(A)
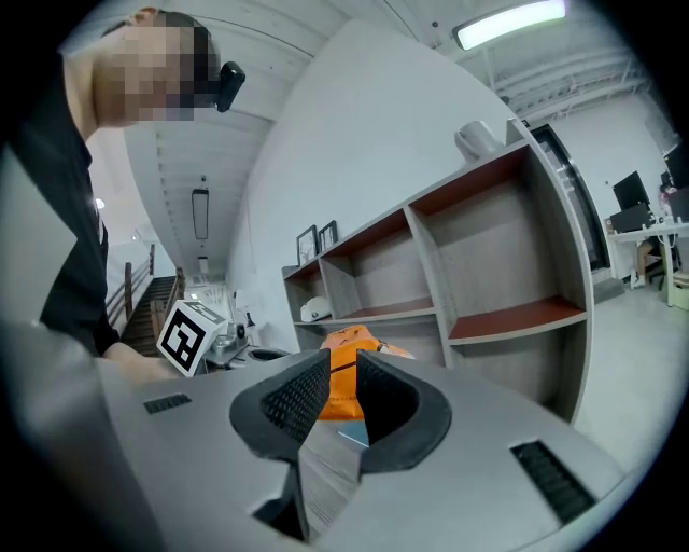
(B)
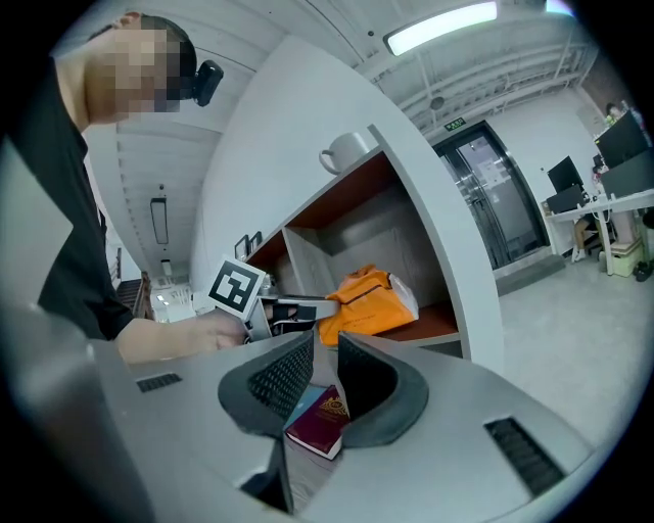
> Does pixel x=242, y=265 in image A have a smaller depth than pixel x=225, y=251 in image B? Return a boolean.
false
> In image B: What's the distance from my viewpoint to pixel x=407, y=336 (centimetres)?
20.3 centimeters
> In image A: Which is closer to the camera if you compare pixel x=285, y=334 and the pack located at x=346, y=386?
the pack located at x=346, y=386
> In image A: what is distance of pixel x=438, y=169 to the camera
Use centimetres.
34.0 centimeters
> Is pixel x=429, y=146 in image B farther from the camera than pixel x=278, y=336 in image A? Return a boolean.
false
